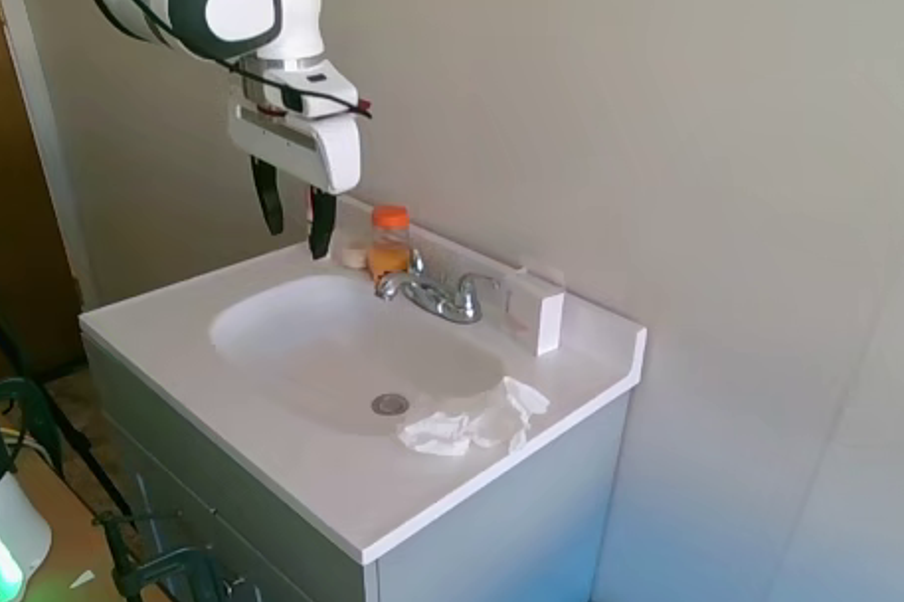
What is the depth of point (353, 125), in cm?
80.3
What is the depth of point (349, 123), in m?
0.800
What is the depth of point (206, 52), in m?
0.708
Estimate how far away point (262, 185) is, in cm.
92.1
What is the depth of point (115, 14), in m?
0.746
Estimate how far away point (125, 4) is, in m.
0.721
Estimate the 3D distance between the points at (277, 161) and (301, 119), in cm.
8.9
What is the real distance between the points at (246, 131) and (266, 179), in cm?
5.6
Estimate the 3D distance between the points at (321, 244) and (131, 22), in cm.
28.3
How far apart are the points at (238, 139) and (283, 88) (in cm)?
15.1
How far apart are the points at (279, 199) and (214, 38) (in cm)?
25.5
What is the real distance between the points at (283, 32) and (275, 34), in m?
0.023
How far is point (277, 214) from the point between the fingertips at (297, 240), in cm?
4.4
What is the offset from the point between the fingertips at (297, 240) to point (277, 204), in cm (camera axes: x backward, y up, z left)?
-0.4, 4.4, 2.5
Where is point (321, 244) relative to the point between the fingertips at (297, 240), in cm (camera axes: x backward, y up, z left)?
3.6, -1.2, -3.5
